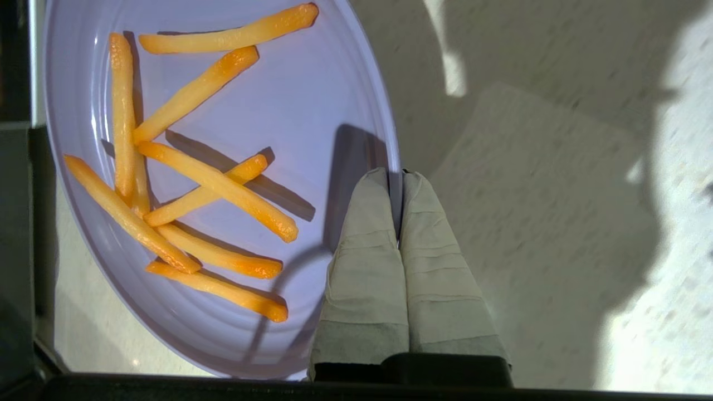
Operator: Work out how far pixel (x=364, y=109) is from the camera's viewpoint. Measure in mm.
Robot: 143 mm
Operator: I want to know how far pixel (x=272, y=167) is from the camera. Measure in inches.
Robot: 6.7 in
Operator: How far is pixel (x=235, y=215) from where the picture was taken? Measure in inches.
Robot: 7.2 in
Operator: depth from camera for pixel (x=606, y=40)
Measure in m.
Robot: 0.143 m
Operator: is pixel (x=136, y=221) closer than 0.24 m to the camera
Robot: yes
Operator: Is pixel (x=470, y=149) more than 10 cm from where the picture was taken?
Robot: yes
